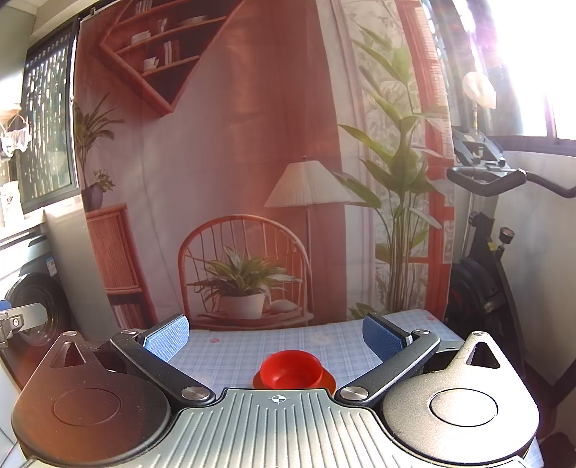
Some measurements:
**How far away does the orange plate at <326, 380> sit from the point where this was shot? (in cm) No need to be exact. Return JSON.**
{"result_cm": 48}

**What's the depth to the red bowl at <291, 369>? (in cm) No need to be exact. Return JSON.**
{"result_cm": 52}

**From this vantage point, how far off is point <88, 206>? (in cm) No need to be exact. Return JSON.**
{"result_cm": 76}

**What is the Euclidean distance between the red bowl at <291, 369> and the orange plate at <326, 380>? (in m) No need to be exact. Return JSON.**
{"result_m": 0.08}

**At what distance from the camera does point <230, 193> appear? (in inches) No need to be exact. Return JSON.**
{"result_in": 29}

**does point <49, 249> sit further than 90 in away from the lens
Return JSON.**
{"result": false}

